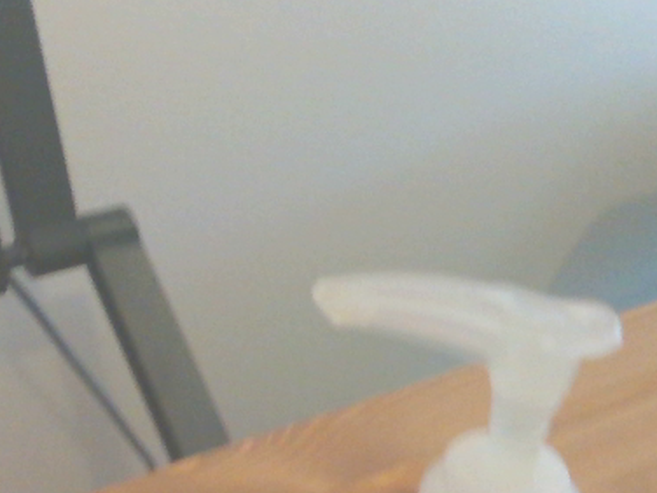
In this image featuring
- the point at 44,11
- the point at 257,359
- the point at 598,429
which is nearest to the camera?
the point at 598,429

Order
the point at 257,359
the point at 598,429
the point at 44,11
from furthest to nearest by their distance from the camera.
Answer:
the point at 257,359
the point at 44,11
the point at 598,429

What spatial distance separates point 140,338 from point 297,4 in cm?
35.7

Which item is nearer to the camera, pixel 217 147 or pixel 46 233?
pixel 46 233

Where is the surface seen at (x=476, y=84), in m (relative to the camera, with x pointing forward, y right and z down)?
(0.886, 0.121, -0.133)

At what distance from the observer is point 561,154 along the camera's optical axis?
0.982 metres

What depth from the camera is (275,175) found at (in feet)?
2.718

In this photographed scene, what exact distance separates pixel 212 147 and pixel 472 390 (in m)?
0.388

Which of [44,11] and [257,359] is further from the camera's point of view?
[257,359]

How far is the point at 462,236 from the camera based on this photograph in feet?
3.180

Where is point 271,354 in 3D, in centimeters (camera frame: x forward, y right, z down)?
(92.0, -5.0, 9.4)

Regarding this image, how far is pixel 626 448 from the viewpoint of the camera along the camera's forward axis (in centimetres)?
42.2

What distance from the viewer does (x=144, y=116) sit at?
74.4 cm

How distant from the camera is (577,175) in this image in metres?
1.006

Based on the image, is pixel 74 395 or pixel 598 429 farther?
pixel 74 395

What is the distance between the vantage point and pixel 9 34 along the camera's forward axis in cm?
47.2

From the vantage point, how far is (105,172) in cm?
75.0

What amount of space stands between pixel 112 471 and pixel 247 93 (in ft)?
1.130

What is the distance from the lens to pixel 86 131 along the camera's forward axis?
727 millimetres

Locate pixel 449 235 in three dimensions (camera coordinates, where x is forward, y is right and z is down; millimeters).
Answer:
(959, 110, -10)

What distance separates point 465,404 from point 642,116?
64.2 cm

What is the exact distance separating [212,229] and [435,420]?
420mm

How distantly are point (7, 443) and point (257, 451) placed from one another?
472 mm
